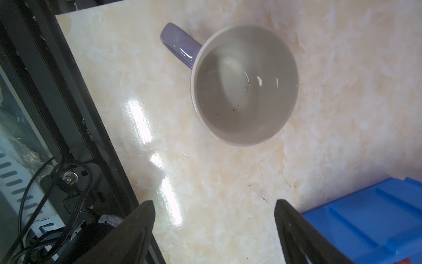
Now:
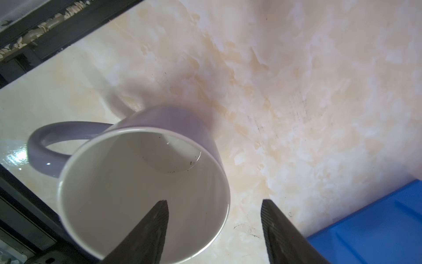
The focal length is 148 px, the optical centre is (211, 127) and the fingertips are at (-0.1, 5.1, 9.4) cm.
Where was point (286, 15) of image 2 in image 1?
[323, 17]
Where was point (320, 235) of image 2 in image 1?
[315, 210]
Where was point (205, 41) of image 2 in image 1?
[267, 17]
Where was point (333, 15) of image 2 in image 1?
[353, 27]
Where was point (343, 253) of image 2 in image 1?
[337, 225]
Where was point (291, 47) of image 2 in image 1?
[322, 41]
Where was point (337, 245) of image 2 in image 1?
[331, 218]
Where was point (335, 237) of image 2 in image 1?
[329, 211]
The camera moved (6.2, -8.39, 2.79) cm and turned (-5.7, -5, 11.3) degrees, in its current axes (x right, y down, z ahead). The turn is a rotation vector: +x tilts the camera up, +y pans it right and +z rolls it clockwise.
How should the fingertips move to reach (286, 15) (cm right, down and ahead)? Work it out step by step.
Same point in image 1: (323, 17)
Lens distortion: small
Without the rotation = (323, 17) rotated by (5.7, 5, -11.3) degrees = (327, -43)
Disparity in y = -43 - 15 = -58 px
Pixels from centre = -43 - 127 = -170 px
Depth = (focal length · move down - pixels from centre · move ahead) / disparity = (148 · (-8.39) - (-170) · 2.79) / (-58) = (-1241.72 - (-474.3)) / (-58) = -767.42 / (-58) = 13.2 cm
Right of the camera ≈ 6.7 cm
Down from the camera ≈ -9.4 cm
From the fingertips = (right, down, depth) - fingertips = (6.7, -9.4, 13.2) - (-0.1, 5.1, 9.4) = (6.8, -14.5, 3.8) cm
If I closed now, would that point be between the fingertips? no
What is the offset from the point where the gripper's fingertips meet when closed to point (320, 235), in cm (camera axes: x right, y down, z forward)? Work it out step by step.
Same point in image 1: (315, 210)
Lens distortion: small
Without the rotation = (315, 210) rotated by (5.7, 5, -11.3) degrees = (344, 173)
Disparity in y = 173 - 235 = -62 px
Pixels from centre = 173 - 127 = 46 px
Depth = (focal length · move down - pixels from centre · move ahead) / disparity = (148 · (-8.39) - 46 · 2.79) / (-62) = (-1241.72 - 128.34) / (-62) = -1370.06 / (-62) = 22.1 cm
Right of the camera ≈ 16.3 cm
Down from the camera ≈ 15.2 cm
From the fingertips = (right, down, depth) - fingertips = (16.3, 15.2, 22.1) - (-0.1, 5.1, 9.4) = (16.4, 10.1, 12.7) cm
If I closed now, would that point be between the fingertips? no
